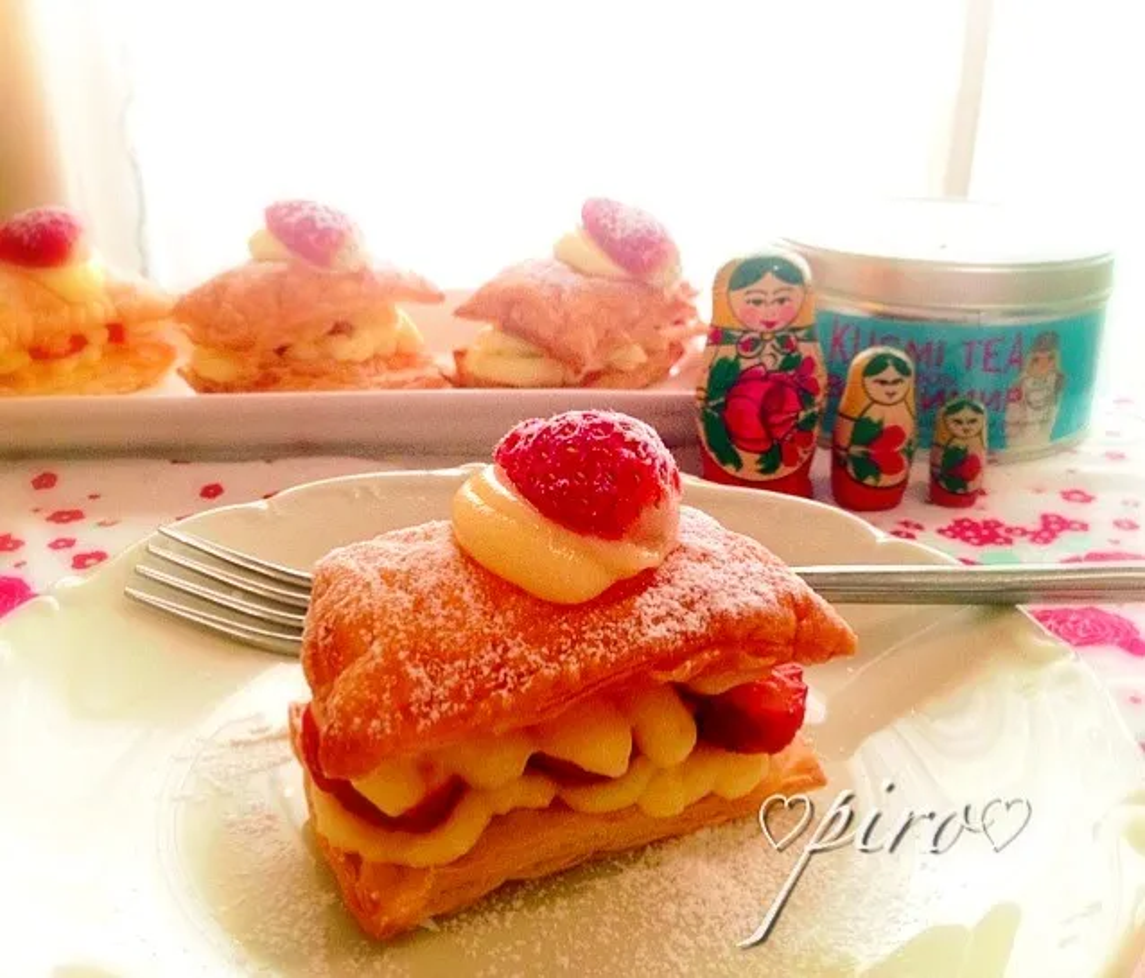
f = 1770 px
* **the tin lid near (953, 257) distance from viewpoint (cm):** 41.9
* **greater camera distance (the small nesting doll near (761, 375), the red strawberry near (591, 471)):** small nesting doll
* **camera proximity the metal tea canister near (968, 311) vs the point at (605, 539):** point at (605, 539)
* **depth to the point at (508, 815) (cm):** 30.0
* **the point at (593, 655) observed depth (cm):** 28.7
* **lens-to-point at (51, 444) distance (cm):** 42.9
